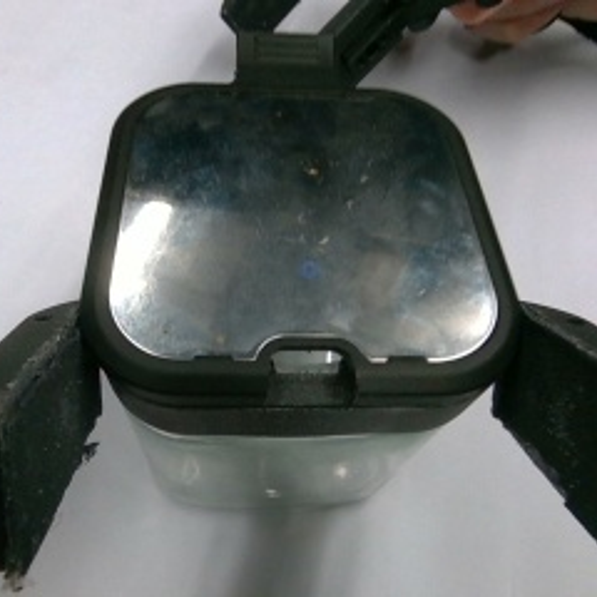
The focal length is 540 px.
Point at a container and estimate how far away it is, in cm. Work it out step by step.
Location: (299, 294)
Edge pixels: (83, 296), (513, 296)
Apparent span = 513 - 83 = 430 px
Physical span ≈ 6.5 cm
Distance = focal length × physical span / apparent span = 540 × 6.5 / 430 = 8.2 cm
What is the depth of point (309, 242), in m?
0.08
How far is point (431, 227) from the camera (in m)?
0.09
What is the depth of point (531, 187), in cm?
22.6
